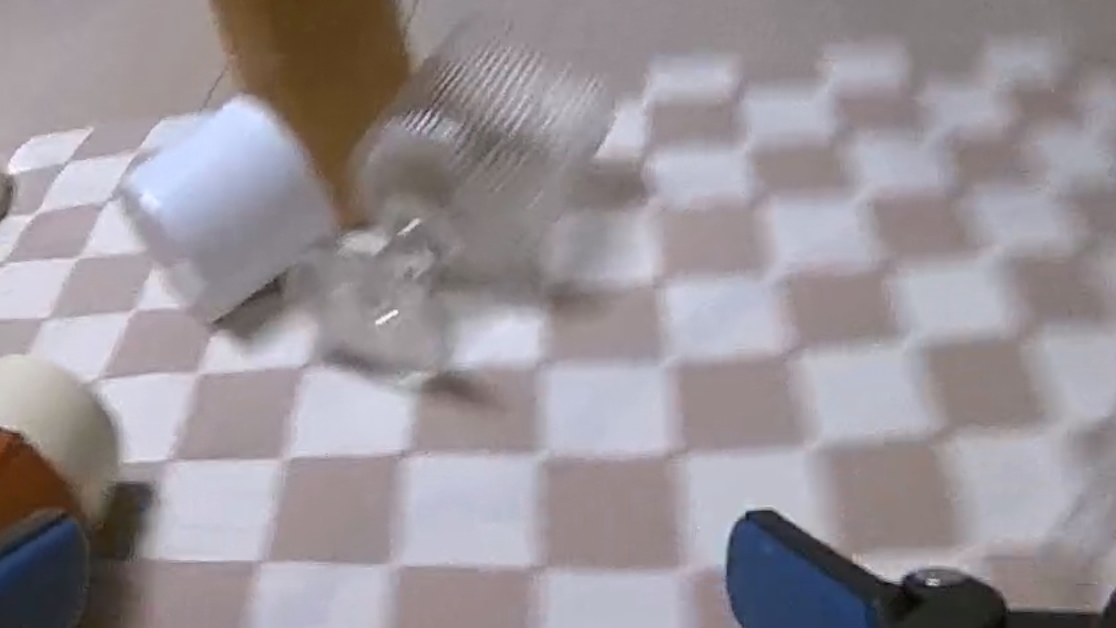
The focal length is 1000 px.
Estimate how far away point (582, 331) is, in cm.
32.4
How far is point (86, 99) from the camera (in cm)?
66.5
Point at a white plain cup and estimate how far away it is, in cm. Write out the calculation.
Location: (234, 199)
Edges: (182, 140), (279, 277)
Size in the image = sqrt((279 - 182)^2 + (277 - 140)^2) = 168 px
True size: about 6.0 cm
Distance = focal length * true size / size in the image = 1000 * 6.0 / 168 = 35.7 cm
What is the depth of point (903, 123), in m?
0.37
